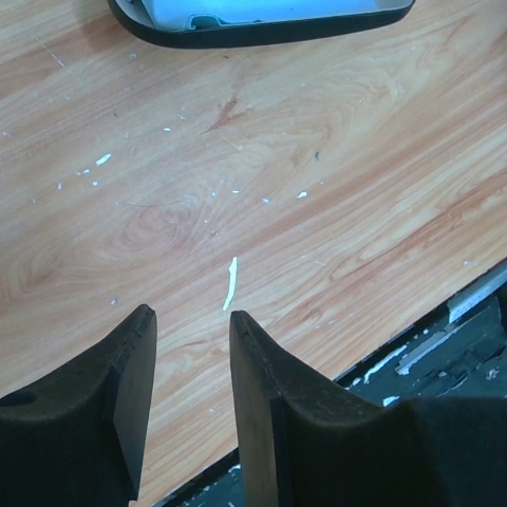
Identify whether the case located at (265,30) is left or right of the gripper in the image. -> right
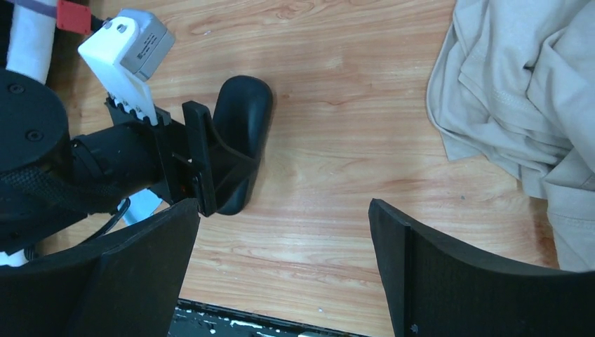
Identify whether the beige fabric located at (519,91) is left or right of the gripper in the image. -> right
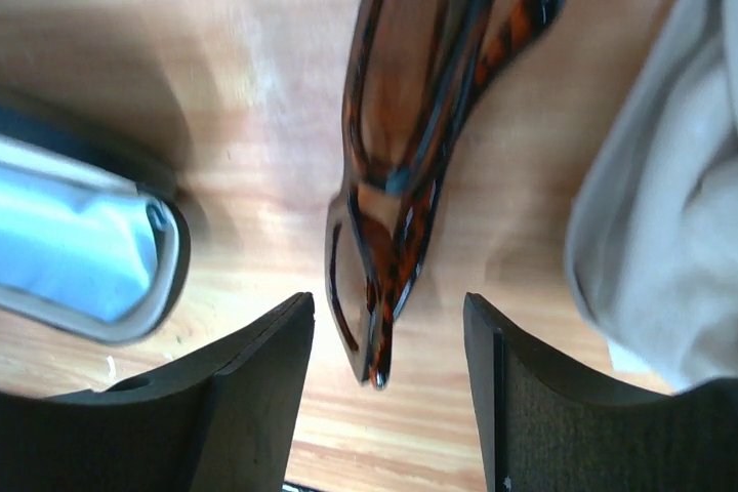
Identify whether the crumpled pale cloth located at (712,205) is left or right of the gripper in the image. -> right
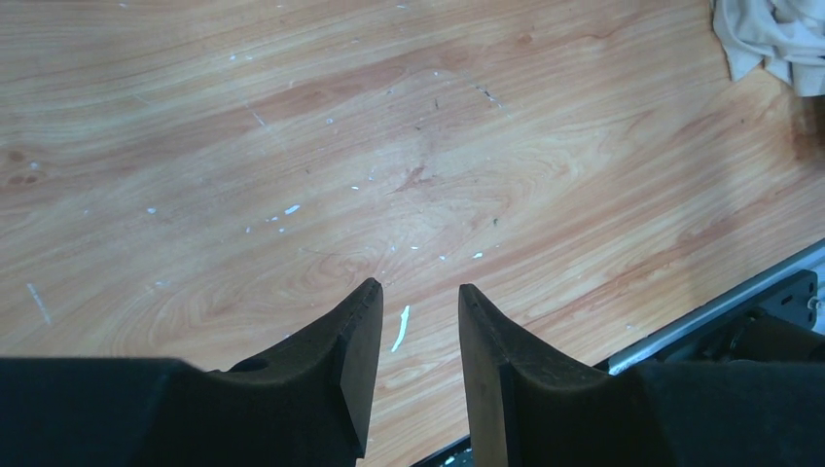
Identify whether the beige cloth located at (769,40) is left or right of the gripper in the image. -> right
